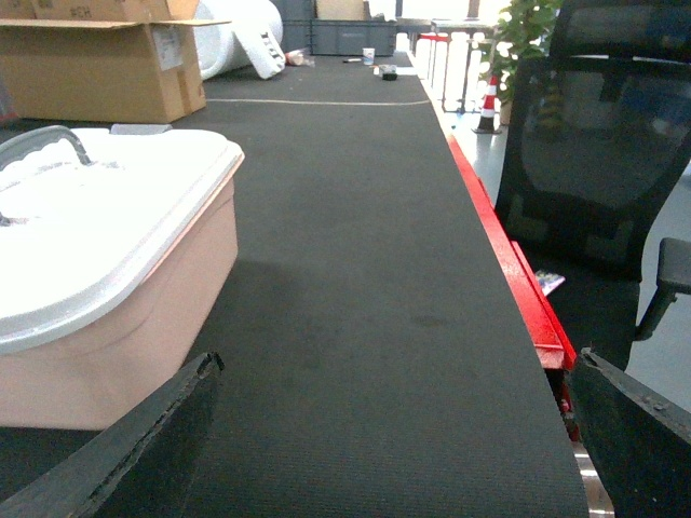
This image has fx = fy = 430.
[request] Guess how far the box at 119,324 is from the lens.
[reply] 10.7 inches
[request] Find the real distance, not the image one, between the box at 119,324 and pixel 124,398.
[reply] 2.7 inches
[request] Is pixel 146,254 set back farther from the camera than pixel 285,292? (Y/N)
[reply] N
